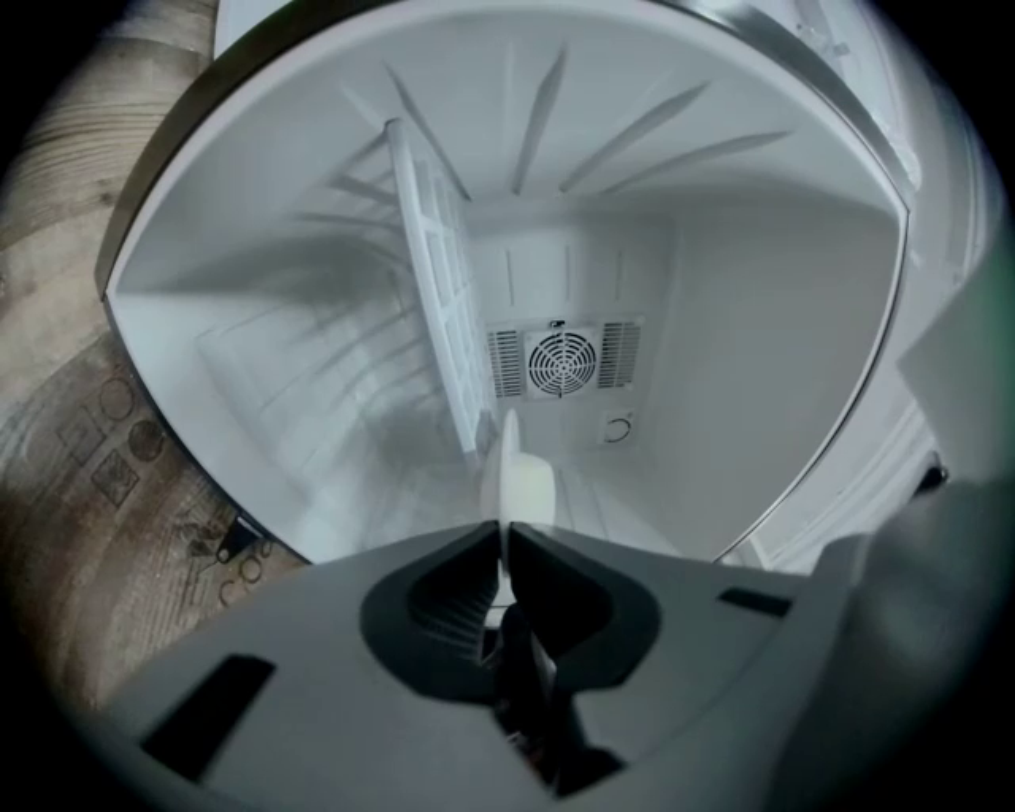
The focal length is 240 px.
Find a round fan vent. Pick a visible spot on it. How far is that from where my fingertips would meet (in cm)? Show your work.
Where the fingertips would meet: at (524, 513), depth ≈ 11.0 cm
Round fan vent: at (562, 362), depth ≈ 26.3 cm
Forward = object depth - fingertip depth = 26.3 - 11.0 = 15.3 cm
Right of the fingertips ≈ 5.3 cm
Down from the fingertips ≈ -10.0 cm
Distance = sqrt(forward^2 + right^2 + down^2) = sqrt(15.3^2 + 5.3^2 + (-10.0)^2) = 19.0 cm
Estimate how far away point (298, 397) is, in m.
0.168
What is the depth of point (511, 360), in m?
0.273
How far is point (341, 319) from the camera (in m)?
0.213
